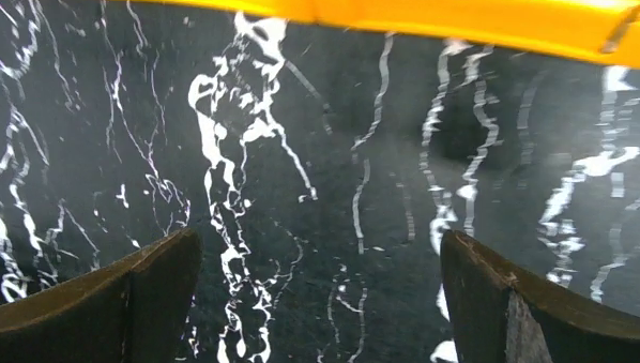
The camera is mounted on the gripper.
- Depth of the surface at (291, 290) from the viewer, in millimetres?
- 281 mm from the camera.
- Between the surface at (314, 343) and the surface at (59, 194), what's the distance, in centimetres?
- Looks like 20.2 cm.
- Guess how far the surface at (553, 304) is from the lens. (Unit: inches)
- Maybe 3.2 in.
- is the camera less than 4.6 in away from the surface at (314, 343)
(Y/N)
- N
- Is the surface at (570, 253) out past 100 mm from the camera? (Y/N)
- Y
